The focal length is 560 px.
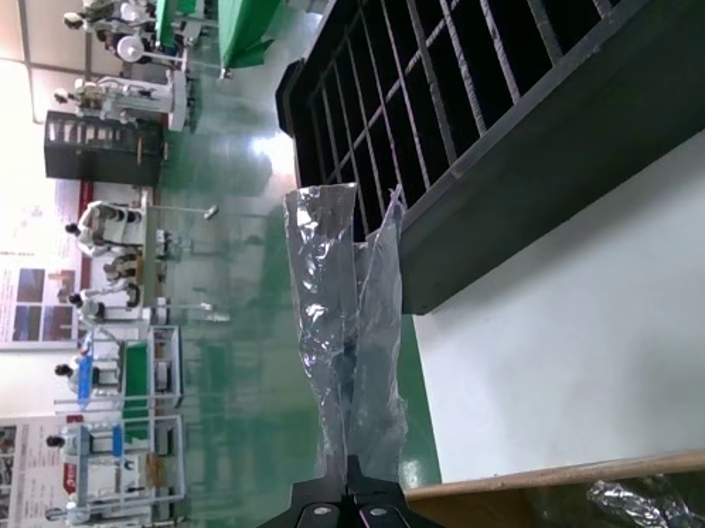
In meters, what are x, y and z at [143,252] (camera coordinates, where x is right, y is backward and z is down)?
(-1.737, -4.530, -0.094)

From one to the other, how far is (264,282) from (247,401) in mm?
974

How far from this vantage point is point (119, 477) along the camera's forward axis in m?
5.92

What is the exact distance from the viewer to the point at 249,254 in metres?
4.35

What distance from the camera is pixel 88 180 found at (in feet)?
24.43

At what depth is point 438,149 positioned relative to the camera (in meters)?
0.50

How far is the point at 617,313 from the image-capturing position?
46.0 cm

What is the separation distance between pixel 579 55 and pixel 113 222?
4.71 meters

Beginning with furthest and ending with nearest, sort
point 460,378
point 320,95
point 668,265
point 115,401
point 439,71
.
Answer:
1. point 115,401
2. point 320,95
3. point 460,378
4. point 439,71
5. point 668,265

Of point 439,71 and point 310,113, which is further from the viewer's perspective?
point 310,113

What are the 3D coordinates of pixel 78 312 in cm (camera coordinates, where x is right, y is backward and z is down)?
(-355.8, -700.1, 62.4)

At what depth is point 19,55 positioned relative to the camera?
685.7cm

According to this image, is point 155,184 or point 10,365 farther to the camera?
point 155,184

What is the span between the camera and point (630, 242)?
0.45m

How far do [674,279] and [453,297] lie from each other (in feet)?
0.86

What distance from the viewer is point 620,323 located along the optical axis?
1.498ft

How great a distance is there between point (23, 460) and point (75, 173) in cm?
367.8

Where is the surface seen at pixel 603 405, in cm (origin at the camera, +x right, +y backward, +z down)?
(20.6, -46.4, 11.6)

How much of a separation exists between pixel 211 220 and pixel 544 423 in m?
5.26

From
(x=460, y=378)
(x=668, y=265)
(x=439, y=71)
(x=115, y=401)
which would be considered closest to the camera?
(x=668, y=265)

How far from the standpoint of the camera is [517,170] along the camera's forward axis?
415 millimetres

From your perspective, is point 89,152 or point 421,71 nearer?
point 421,71

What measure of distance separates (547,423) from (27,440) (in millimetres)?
7288
